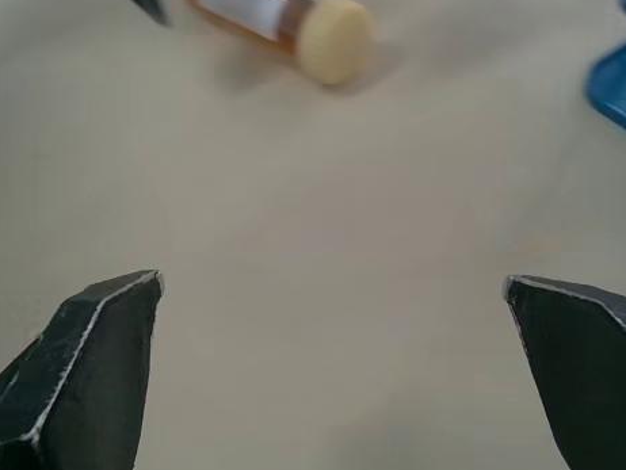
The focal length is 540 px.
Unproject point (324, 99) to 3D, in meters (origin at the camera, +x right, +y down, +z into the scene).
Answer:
(0.005, -0.058, 0.228)

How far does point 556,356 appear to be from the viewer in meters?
0.087

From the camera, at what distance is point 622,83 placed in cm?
20.2

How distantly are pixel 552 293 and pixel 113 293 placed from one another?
6.9 cm

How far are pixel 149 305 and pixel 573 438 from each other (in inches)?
2.81

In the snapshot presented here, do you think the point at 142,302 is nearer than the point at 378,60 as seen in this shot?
Yes

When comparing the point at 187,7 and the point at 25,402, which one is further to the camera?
the point at 187,7

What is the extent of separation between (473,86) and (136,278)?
175 millimetres

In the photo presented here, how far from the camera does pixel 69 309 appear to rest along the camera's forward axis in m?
0.072

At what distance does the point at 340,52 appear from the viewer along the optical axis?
222 mm

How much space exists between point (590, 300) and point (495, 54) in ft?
0.580

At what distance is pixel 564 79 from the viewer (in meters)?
0.218

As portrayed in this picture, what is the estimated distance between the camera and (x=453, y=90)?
22.1 centimetres

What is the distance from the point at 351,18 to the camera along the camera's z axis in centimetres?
21.6

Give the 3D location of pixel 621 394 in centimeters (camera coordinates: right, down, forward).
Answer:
(4.1, 2.1, 7.2)

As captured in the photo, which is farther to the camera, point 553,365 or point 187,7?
point 187,7

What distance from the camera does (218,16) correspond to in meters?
0.248
